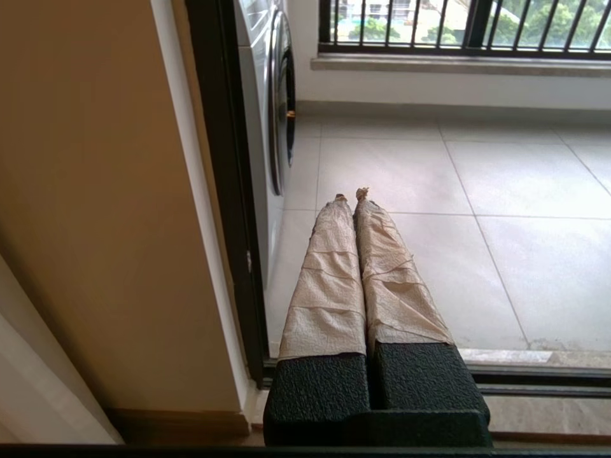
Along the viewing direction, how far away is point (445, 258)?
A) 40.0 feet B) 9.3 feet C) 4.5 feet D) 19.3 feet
C
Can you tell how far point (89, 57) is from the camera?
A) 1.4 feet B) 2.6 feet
A
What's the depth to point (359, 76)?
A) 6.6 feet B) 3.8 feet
A
